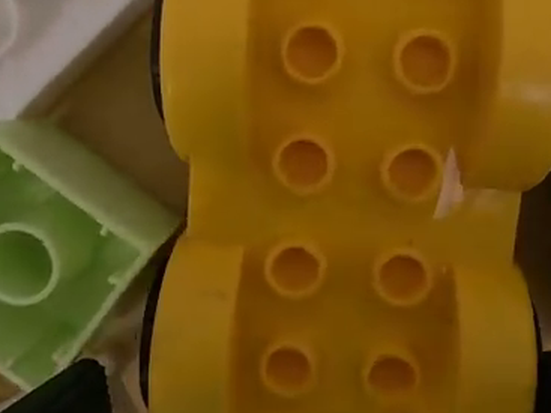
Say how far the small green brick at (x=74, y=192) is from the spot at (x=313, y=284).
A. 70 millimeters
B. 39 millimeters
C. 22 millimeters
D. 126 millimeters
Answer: B
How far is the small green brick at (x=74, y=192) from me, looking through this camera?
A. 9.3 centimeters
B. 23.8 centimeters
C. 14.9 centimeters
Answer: A
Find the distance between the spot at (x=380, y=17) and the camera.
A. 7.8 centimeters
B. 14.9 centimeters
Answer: A
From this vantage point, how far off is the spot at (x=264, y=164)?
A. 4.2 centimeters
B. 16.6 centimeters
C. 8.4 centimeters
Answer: C
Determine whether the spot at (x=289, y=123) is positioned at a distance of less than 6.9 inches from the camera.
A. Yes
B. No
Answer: A
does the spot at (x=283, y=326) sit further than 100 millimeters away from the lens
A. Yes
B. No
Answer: B
